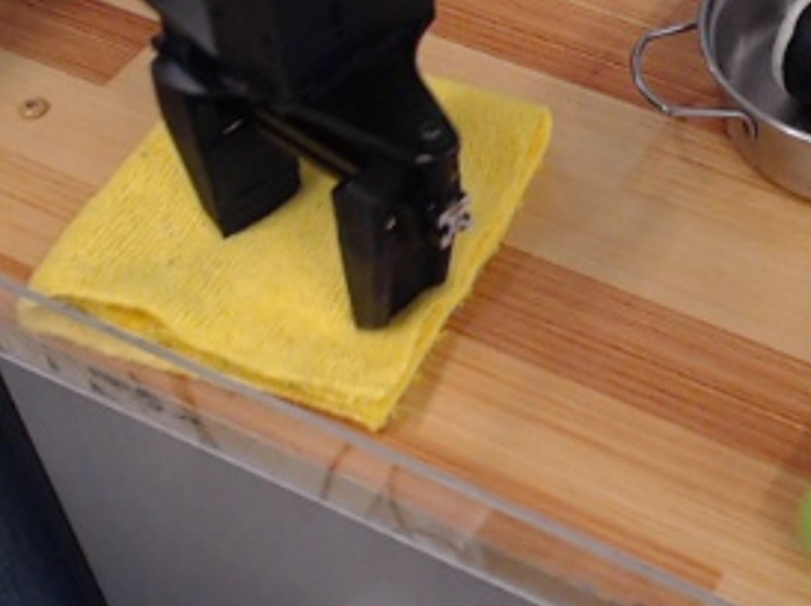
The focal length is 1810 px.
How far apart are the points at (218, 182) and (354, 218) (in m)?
0.065
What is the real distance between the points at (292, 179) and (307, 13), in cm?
9.5
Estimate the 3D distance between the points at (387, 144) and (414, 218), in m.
0.023
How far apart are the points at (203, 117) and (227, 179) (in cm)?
2.3
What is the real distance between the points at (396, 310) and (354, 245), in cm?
2.5
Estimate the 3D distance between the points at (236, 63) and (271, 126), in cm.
2.6
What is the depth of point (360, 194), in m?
0.405
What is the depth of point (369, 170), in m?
0.409
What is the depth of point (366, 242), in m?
0.411
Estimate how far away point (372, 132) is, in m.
0.398
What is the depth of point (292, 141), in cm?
43.0
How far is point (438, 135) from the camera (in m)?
0.397
